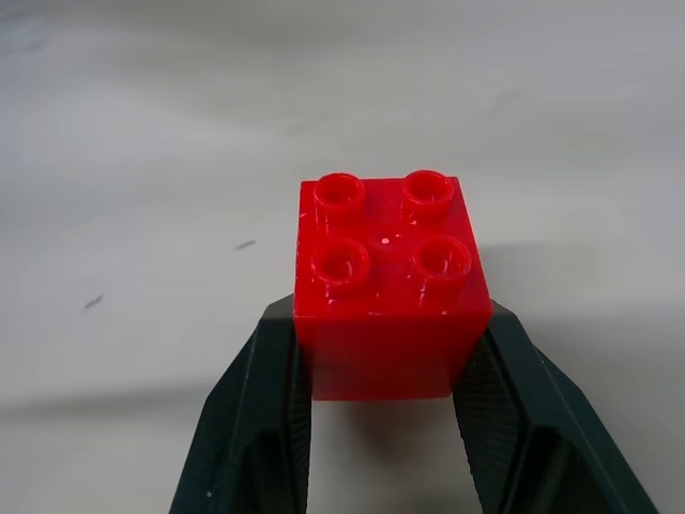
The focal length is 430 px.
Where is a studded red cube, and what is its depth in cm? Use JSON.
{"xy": [393, 307], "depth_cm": 6.6}
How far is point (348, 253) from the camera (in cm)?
6.9
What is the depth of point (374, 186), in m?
0.082
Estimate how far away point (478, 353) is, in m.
0.071
